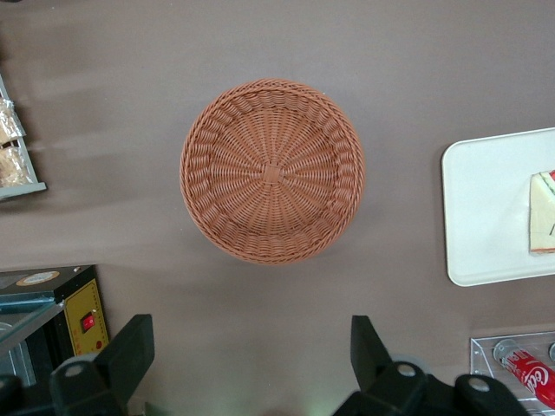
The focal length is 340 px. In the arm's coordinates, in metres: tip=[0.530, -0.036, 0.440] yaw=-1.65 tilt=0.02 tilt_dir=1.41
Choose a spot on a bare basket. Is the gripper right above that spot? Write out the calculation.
Bare basket: at (270, 170)
Spot straight below the gripper: (275, 202)
Gap right in the picture ≈ -0.007 m
Gap up in the picture ≈ 0.056 m
Picture right, in the arm's axes = (cos(yaw), sin(yaw)) = (cos(-1.65), sin(-1.65)) = (-0.079, -0.997)
Picture up, in the arm's axes = (-sin(yaw), cos(yaw)) = (0.997, -0.079)
Move = gap right × picture right + gap up × picture up = -0.007 × (-0.079, -0.997) + 0.056 × (0.997, -0.079) = (0.056, 0.003) m
New position = tip + move = (0.530, -0.036) + (0.056, 0.003) = (0.586, -0.033) m
Distance to move = √(0.056² + 0.003²) = 0.056 m
Lined up (within 0.02 m)? 0.056 ≥ 0.02, so no
